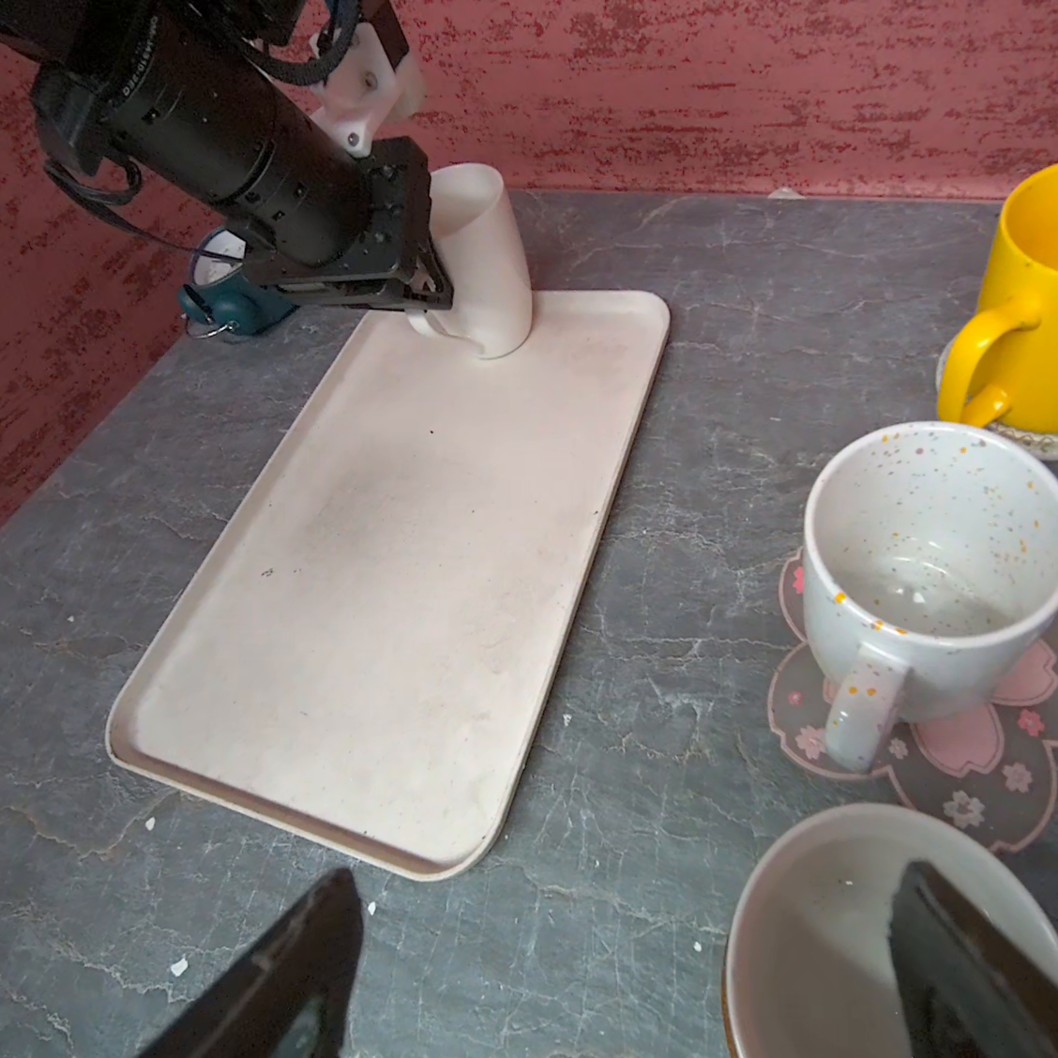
- Of the plain white cup at (485, 264) and the lavender cup at (818, 973), which is a longer way from the camera?
= plain white cup
- Would the beige tray go between two walls 230 mm apart? Return a boolean.
= false
